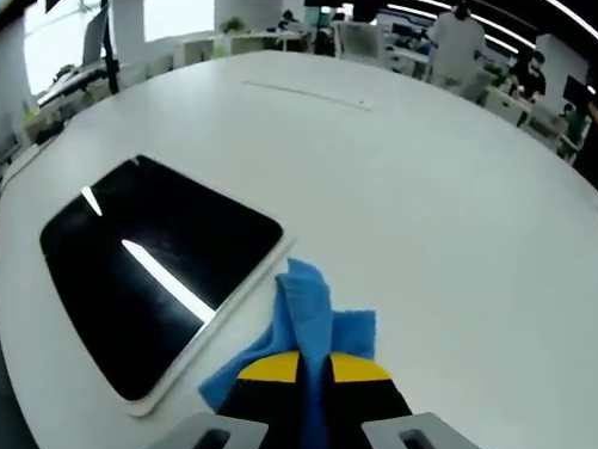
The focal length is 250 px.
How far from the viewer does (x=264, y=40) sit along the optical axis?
3.410 meters

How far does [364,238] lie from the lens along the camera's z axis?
0.611 ft

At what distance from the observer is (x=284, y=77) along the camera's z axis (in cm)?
55.5

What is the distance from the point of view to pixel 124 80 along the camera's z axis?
3.360m

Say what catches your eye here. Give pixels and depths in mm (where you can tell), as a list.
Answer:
- cleaning cloth [306, 319]: 116 mm
- table [479, 223]: 211 mm
- mirror [150, 265]

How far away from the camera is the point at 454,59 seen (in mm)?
1542

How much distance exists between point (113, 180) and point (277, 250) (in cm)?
20.4

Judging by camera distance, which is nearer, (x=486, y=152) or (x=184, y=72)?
(x=486, y=152)

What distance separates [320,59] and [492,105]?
7.114 feet

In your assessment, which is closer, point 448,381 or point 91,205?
point 448,381

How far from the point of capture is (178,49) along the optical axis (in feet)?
11.974

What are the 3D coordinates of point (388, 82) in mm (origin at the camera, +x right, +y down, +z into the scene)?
(265, -429, 641)

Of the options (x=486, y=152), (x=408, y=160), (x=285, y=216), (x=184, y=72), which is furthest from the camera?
(x=184, y=72)

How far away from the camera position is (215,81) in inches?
20.46

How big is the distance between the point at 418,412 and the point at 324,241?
130mm

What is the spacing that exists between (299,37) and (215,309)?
424.9cm

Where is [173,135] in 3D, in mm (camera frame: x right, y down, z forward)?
(-170, -123, 300)

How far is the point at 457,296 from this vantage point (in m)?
0.152
